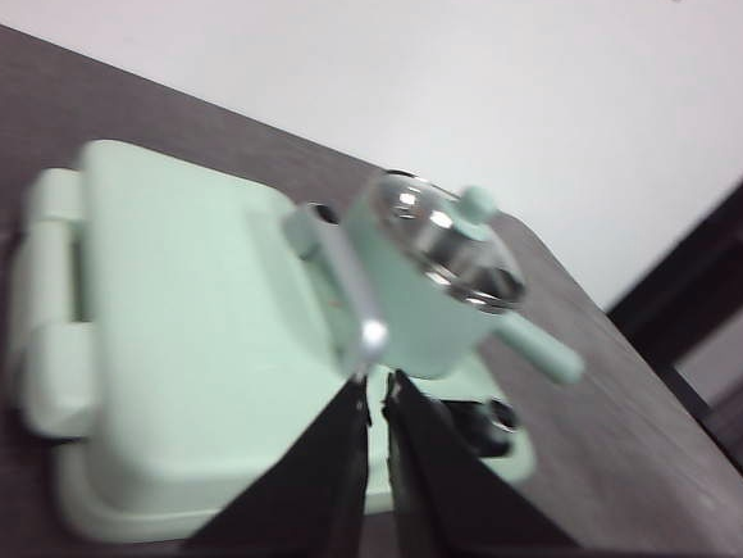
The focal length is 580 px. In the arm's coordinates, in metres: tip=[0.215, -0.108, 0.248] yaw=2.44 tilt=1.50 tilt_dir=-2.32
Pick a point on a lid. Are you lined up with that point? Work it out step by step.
Lid: at (438, 227)
Spot straight below the gripper: below the picture
Offset right in the picture ~ 0.092 m
Offset up in the picture ~ 0.320 m
Picture right, in the arm's axes = (cos(yaw), sin(yaw)) = (cos(2.44), sin(2.44)) = (-0.764, 0.645)
Picture up, in the arm's axes = (-sin(yaw), cos(yaw)) = (-0.645, -0.764)
Move = offset right * picture right + offset up * picture up = 0.092 * (-0.764, 0.645) + 0.320 * (-0.645, -0.764) = (-0.277, -0.185) m
New position = tip + move = (0.215, -0.108) + (-0.277, -0.185) = (-0.062, -0.293) m
Length of the move = sqrt((-0.277)**2 + (-0.185)**2) = 0.333 m
Lined up (within 0.02 m)? 0.333 >= 0.02, so no
